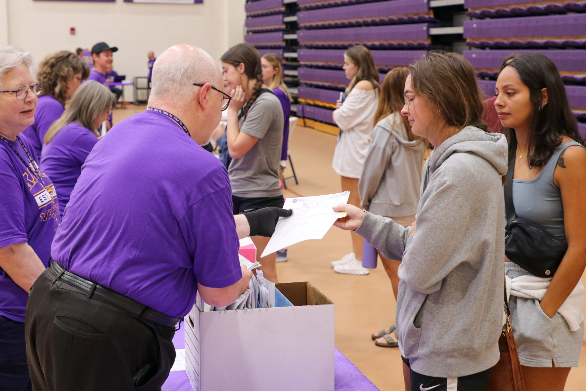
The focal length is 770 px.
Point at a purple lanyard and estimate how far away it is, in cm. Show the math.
Position in the image: (172, 117)
Edges: (147, 107), (190, 133)
Apparent span = √((190 - 147)² + (133 - 107)²) = 50 px
Actual span ≈ 13.9 cm
Depth = focal length · actual span / apparent span = 770 · 13.9 / 50 = 214.1 cm
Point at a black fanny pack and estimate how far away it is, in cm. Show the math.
Position in the image: (529, 237)
Edges: (509, 154), (546, 276)
Apparent span = √((546 - 509)² + (276 - 154)²) = 127 px
Actual span ≈ 39.9 cm
Depth = focal length · actual span / apparent span = 770 · 39.9 / 127 = 241.9 cm
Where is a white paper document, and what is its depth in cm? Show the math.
Position in the image: (305, 220)
Edges: (261, 255), (348, 192)
Apparent span = √((348 - 261)² + (255 - 192)²) = 107 px
Actual span ≈ 32.9 cm
Depth = focal length · actual span / apparent span = 770 · 32.9 / 107 = 236.8 cm
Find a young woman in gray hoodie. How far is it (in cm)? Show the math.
Position in the image: (391, 174)
Edges: (388, 346), (393, 69)
Apparent span = √((393 - 388)² + (346 - 69)²) = 277 px
Actual span ≈ 135.9 cm
Depth = focal length · actual span / apparent span = 770 · 135.9 / 277 = 377.8 cm
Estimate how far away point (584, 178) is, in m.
2.374
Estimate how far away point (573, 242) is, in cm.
237.7
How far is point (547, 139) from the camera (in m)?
2.444
